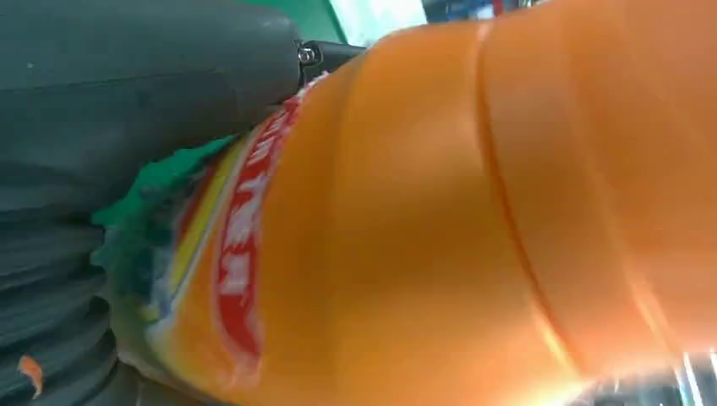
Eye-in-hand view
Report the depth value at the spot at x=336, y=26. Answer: It's about 736 mm away.
